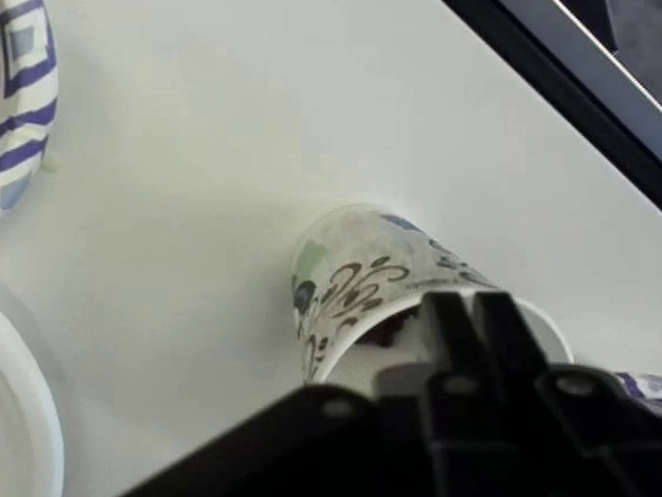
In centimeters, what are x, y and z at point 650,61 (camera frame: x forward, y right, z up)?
(124.0, 45.4, 26.6)

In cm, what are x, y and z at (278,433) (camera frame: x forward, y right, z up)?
(11.3, -0.7, -2.4)

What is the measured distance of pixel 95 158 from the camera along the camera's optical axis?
1.090 feet

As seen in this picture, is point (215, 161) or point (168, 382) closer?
point (215, 161)

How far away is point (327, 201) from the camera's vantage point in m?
0.359

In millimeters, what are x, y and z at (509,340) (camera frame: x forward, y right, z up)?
(146, 30, -16)

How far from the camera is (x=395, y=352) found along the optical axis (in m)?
0.379

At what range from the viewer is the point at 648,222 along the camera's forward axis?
15.39 inches

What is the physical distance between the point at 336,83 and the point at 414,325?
0.110 metres

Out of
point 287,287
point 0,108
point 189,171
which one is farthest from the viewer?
point 287,287

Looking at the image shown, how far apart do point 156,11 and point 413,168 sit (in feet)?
0.395

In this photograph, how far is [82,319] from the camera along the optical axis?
35.6cm

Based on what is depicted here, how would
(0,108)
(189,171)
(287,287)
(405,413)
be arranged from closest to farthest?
(405,413) < (0,108) < (189,171) < (287,287)

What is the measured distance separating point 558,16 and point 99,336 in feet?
0.805

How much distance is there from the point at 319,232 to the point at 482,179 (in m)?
0.075

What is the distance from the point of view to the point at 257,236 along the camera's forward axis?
0.358 m

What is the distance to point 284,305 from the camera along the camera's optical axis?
0.372m

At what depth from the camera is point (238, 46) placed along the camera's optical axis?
0.327 m

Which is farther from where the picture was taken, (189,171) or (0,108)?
(189,171)

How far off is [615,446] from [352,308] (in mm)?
168

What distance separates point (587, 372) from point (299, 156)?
0.758 feet

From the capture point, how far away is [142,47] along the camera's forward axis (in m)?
0.321

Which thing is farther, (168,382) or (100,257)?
(168,382)
